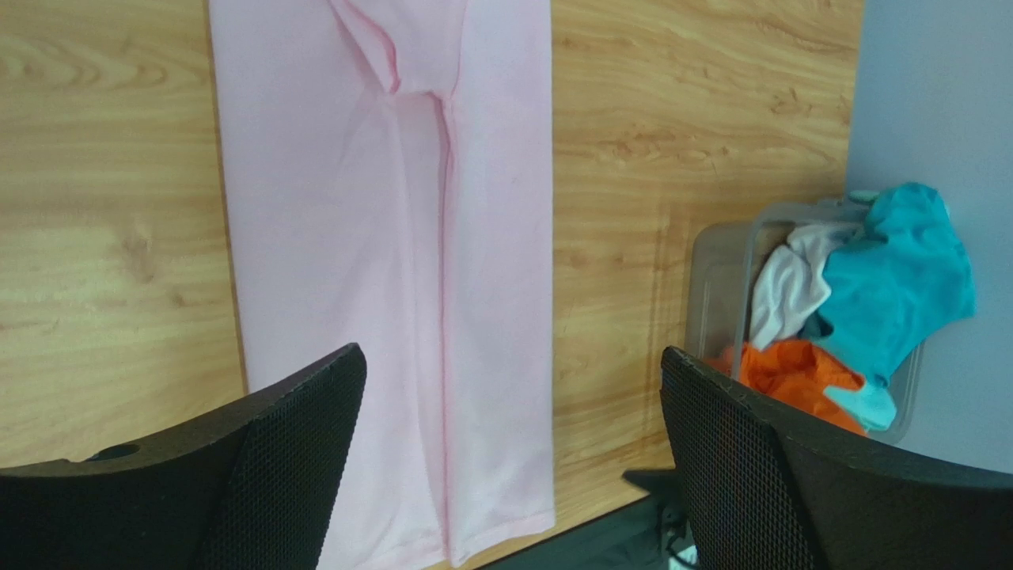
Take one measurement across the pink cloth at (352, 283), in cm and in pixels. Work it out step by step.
Actual size ~ 23.7 cm
Opposite edges: (236, 284), (551, 282)
Apparent size = sqrt((551 - 236)**2 + (284 - 282)**2) = 315 px
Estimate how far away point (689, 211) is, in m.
0.519
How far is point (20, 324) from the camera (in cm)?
26.0
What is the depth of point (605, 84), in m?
0.436
